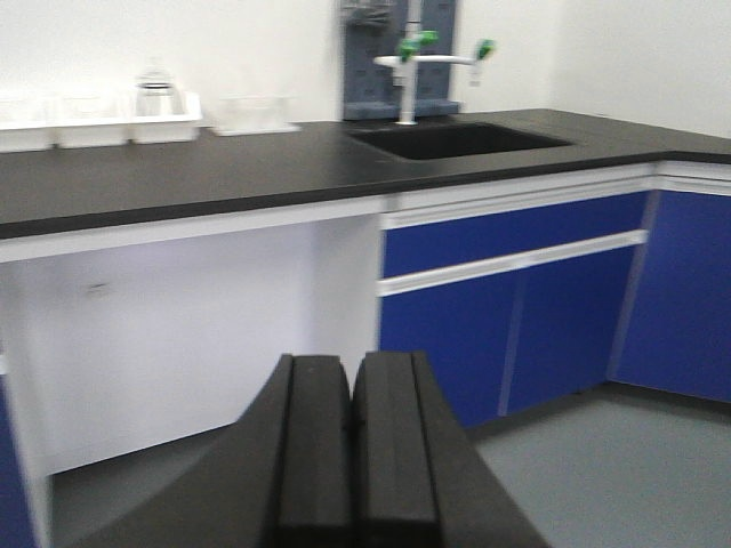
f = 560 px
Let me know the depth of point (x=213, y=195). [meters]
approx. 0.94 m
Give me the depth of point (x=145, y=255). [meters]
approx. 1.26 m
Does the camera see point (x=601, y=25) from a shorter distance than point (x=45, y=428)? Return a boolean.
false
